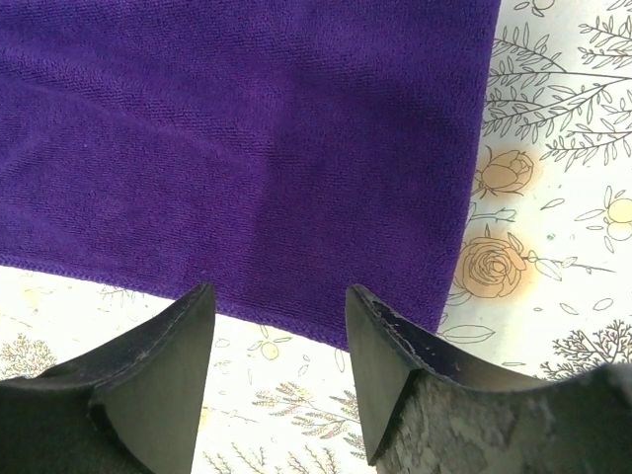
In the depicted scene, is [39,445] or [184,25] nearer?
[39,445]

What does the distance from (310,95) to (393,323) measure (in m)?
0.116

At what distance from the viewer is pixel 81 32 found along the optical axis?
19.4cm

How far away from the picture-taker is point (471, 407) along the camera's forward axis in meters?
0.051

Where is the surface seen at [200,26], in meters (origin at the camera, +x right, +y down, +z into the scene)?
(-0.051, -0.092, 0.184)

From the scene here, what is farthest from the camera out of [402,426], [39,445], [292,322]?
[292,322]

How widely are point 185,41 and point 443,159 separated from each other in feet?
0.405

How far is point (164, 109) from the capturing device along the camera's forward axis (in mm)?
194

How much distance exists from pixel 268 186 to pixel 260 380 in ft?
0.324

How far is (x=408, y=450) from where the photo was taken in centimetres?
7.6

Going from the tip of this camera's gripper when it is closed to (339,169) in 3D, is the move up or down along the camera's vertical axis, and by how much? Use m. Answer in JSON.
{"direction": "up", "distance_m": 0.049}

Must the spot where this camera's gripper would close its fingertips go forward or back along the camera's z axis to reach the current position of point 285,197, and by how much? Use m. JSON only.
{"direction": "forward", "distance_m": 0.046}

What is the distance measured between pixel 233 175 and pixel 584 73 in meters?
0.146

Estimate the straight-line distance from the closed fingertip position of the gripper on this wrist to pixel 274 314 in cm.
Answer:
5.9

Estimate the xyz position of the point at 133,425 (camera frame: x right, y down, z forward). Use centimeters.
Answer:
(-3.0, 3.1, 6.7)

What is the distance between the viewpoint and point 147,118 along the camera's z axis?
0.649 feet

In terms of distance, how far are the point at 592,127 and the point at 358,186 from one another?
0.298 ft

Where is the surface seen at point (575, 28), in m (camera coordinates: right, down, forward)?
(0.097, -0.079, 0.169)

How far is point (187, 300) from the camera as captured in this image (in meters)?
0.121

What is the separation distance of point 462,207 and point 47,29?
210 millimetres

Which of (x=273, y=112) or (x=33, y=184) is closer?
(x=273, y=112)

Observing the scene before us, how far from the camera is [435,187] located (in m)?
0.182

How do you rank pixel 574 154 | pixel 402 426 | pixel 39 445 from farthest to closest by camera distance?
pixel 574 154
pixel 402 426
pixel 39 445

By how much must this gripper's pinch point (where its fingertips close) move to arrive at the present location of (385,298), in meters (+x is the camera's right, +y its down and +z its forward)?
(0.043, 0.008, 0.043)

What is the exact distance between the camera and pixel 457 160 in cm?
17.8

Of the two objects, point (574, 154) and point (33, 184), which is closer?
point (574, 154)

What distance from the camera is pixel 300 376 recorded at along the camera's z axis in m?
0.211
